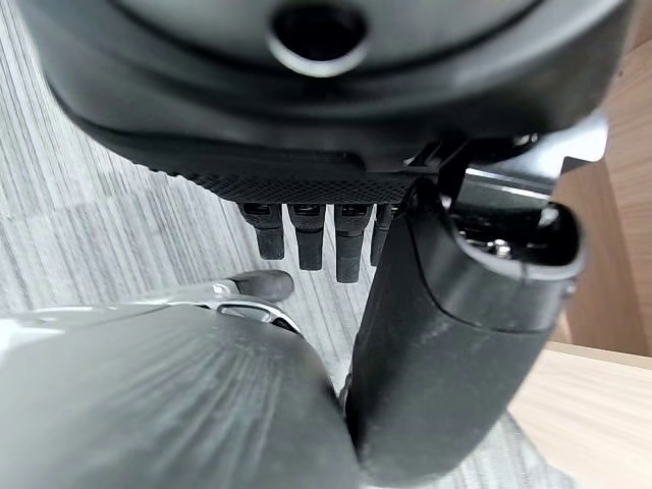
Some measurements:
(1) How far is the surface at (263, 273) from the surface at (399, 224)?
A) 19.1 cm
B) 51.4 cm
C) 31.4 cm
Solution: B
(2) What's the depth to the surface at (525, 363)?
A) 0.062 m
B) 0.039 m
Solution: A
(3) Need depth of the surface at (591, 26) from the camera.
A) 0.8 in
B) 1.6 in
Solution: B
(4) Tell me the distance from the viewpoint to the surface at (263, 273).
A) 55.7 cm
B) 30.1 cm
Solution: A
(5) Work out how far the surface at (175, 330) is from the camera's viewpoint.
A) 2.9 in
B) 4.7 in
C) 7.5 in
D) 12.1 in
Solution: B
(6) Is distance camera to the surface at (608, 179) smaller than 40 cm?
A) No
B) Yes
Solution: A
